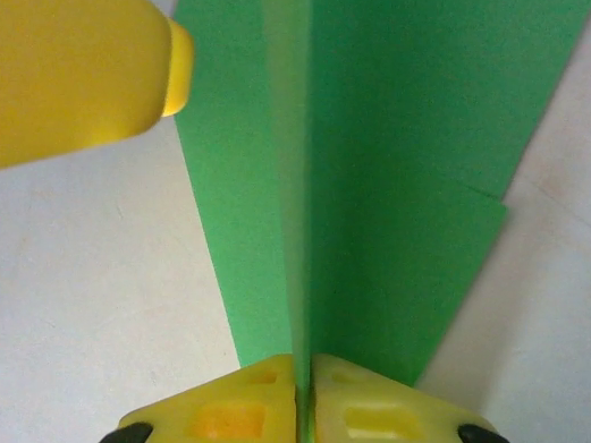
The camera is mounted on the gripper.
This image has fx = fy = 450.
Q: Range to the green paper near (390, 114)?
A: around 0.089 meters
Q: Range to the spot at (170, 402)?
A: around 0.071 meters
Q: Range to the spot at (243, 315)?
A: around 0.112 meters
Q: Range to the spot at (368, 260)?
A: around 0.092 meters
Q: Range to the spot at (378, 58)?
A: around 0.090 meters
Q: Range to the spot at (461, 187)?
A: around 0.082 meters
